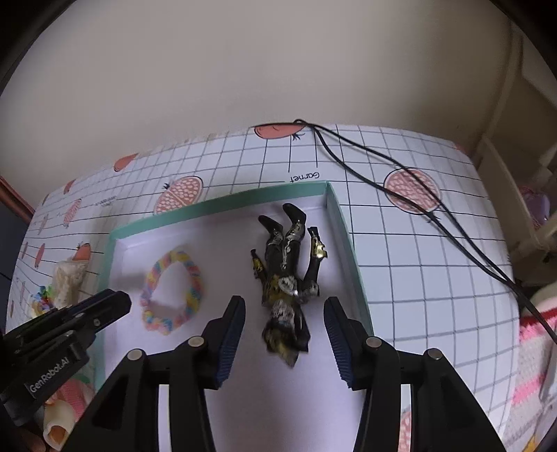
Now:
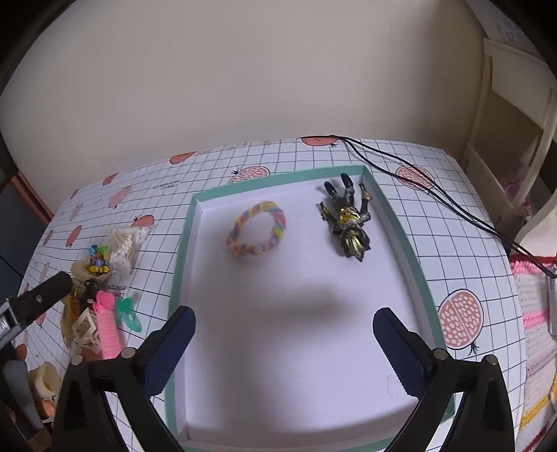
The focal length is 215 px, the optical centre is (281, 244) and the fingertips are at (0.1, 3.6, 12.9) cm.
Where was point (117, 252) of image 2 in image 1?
[57, 298]
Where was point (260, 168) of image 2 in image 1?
[194, 179]
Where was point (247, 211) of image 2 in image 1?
[158, 264]
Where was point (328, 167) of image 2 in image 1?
[276, 184]
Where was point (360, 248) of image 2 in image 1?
[289, 353]
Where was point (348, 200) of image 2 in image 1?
[286, 260]
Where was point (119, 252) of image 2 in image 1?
[59, 298]
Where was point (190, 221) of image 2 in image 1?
[108, 269]
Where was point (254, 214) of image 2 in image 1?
[166, 267]
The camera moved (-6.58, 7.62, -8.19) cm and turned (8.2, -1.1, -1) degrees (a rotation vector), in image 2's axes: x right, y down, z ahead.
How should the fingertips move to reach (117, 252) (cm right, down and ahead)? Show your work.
In image 1: (57, 298)
Lens distortion: too large to triangulate
Depth ≈ 23.1 cm
Right of the camera ≈ -22.6 cm
Down from the camera ≈ 1.2 cm
Offset = (right, down, depth) - fingertips = (-22.6, 1.2, 23.1) - (0.1, 3.6, 12.9) = (-22.7, -2.4, 10.2) cm
Between the fingers? no
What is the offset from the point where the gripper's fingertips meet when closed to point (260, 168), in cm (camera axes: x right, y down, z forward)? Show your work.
In image 1: (194, 179)
Lens distortion: too large to triangulate
Depth ≈ 32.7 cm
Right of the camera ≈ -3.3 cm
Down from the camera ≈ -12.1 cm
Offset = (right, down, depth) - fingertips = (-3.3, -12.1, 32.7) - (0.1, 3.6, 12.9) = (-3.4, -15.7, 19.8) cm
Between the fingers? no
